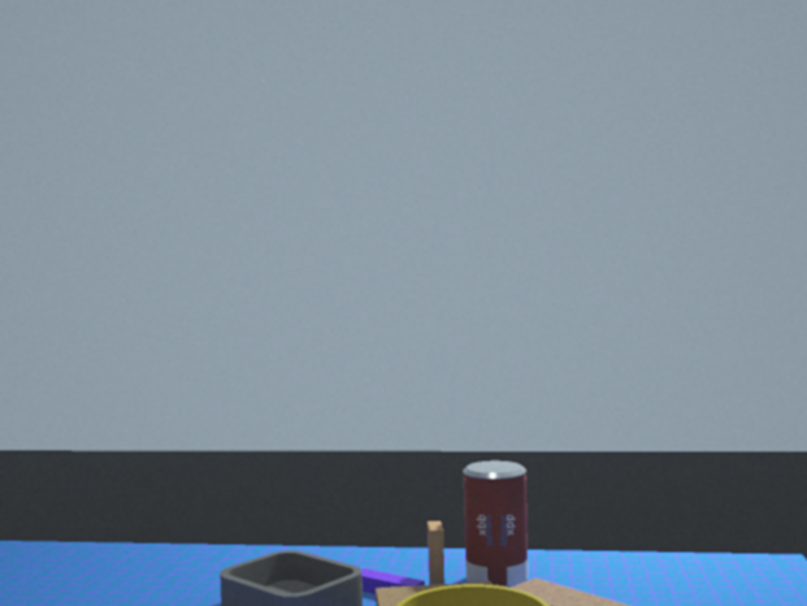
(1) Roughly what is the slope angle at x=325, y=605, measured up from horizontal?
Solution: around 90 deg
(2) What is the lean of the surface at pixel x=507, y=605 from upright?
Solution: around 15 deg
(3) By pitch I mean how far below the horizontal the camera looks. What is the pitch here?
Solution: around 2 deg
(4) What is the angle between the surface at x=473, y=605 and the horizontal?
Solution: around 74 deg
